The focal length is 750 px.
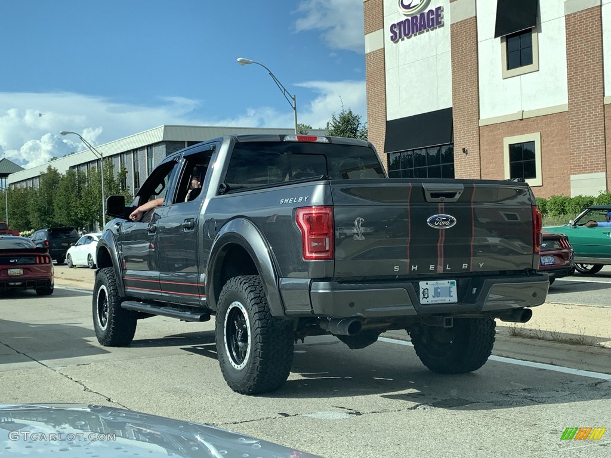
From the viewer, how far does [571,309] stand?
1132cm

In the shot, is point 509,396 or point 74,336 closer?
point 509,396

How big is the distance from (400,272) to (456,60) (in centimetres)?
2788

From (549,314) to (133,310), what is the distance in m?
6.00

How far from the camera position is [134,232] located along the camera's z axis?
28.0ft

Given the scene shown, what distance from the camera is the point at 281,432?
5.02 meters

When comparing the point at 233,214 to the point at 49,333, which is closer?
the point at 233,214

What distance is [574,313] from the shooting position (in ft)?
35.6

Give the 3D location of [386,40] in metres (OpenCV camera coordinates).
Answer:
(3.85, -8.89, 35.25)

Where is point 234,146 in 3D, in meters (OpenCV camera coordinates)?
(-0.69, -0.80, 7.23)

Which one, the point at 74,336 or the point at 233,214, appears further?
the point at 74,336

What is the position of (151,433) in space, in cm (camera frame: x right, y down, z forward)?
(-42, 56, 205)

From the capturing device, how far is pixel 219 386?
6.63 meters

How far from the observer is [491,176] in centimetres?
3086

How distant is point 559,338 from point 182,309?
14.3 feet

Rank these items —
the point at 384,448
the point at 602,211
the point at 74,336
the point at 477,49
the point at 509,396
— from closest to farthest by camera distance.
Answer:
the point at 384,448 → the point at 509,396 → the point at 74,336 → the point at 602,211 → the point at 477,49

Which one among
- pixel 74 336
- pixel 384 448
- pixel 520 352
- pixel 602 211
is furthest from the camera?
pixel 602 211

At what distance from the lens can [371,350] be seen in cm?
862

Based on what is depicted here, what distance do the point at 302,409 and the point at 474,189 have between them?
219cm

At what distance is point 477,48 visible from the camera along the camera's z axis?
3109 cm

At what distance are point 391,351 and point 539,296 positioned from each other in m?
2.70

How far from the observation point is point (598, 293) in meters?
13.9

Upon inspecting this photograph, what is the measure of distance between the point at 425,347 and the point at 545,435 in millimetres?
2381
